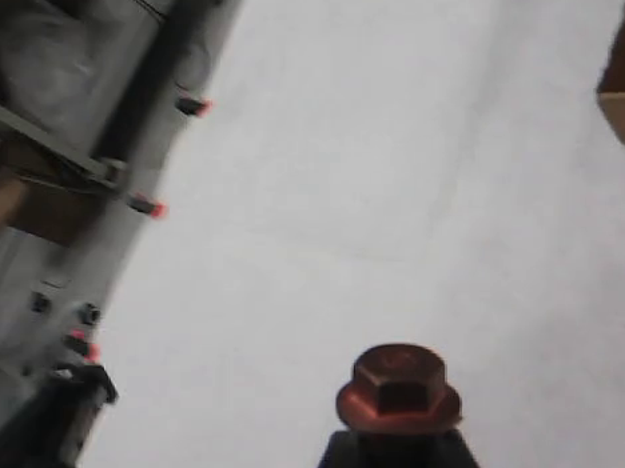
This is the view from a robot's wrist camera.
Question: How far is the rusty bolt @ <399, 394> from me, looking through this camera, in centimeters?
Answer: roughly 10.0 cm

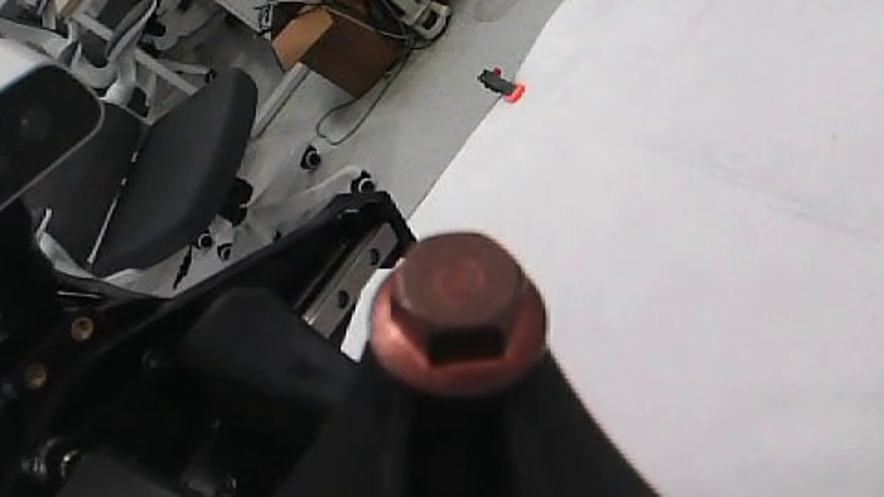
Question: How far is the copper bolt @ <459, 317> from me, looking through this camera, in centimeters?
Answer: roughly 9.7 cm

